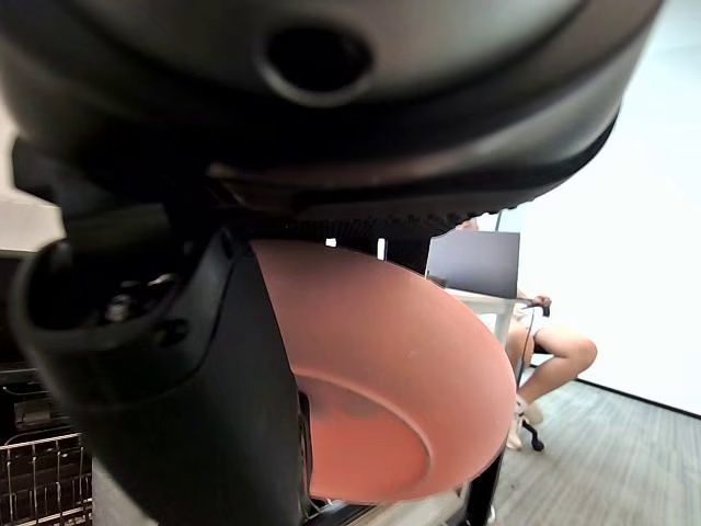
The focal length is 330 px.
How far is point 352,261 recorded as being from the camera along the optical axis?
9.1 centimetres

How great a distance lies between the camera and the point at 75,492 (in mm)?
368

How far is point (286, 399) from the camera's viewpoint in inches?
2.81

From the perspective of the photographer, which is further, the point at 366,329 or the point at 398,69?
the point at 366,329

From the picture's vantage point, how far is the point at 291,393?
74 mm

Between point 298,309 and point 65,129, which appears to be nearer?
point 65,129

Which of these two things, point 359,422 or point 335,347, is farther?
point 359,422

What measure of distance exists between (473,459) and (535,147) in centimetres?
10.1

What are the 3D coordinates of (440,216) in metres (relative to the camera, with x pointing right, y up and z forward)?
(0.018, 0.012, 0.066)

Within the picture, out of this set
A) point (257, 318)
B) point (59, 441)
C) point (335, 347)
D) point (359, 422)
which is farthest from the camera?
point (59, 441)

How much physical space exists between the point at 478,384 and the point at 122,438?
0.087 metres

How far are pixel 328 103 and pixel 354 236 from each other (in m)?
0.040

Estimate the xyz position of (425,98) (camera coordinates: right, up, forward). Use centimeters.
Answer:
(1.1, 2.4, 4.5)

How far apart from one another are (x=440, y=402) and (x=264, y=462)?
5.1cm

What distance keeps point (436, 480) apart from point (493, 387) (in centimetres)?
5.0

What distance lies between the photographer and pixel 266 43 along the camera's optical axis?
3.9 cm

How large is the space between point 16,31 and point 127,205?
2.3cm

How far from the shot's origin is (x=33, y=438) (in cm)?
34.3

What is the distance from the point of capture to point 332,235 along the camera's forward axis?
79 mm

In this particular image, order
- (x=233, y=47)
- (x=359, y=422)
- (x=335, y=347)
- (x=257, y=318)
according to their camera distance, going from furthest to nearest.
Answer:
(x=359, y=422) → (x=335, y=347) → (x=257, y=318) → (x=233, y=47)

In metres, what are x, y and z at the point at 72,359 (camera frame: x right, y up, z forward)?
(-0.036, -0.011, 0.043)

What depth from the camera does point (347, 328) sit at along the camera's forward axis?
0.287 feet

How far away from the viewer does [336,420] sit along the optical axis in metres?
0.138
